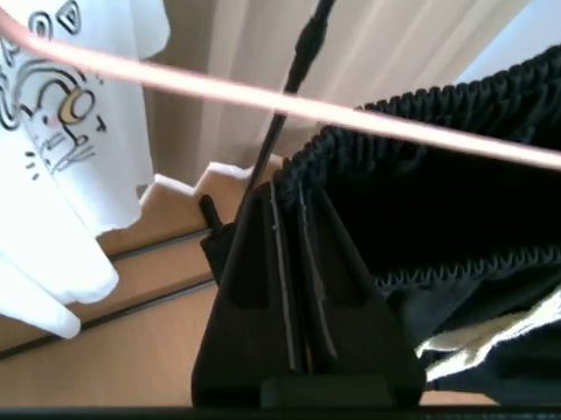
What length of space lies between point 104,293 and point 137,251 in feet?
1.172

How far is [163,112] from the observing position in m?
0.954

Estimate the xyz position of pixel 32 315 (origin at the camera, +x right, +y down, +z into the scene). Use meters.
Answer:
(-0.367, 0.156, 0.541)

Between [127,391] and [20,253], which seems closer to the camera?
[20,253]

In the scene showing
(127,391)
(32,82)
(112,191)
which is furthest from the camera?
(127,391)

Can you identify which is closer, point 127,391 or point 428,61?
point 127,391

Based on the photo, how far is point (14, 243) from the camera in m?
0.446

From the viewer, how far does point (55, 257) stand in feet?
1.783

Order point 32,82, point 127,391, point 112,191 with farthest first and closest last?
point 127,391 → point 112,191 → point 32,82

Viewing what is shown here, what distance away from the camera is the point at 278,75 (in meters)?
0.974

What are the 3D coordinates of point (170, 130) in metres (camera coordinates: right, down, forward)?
(-0.299, -0.217, 1.016)

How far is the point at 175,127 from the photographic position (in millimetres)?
1005

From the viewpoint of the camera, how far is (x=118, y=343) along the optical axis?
0.982 meters

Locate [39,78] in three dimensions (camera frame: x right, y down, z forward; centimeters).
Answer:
(-26.4, -14.4, 40.0)

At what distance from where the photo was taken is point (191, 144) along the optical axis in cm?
106.7

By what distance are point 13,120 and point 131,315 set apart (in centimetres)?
79.2

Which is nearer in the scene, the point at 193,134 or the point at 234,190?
the point at 193,134

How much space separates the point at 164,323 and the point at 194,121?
55.6 centimetres

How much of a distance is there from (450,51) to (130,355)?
129.0cm

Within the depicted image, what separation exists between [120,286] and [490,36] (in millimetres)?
1346

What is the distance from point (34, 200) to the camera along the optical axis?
422 millimetres

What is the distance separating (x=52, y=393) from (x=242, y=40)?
3.153ft

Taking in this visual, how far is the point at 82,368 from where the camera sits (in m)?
0.931
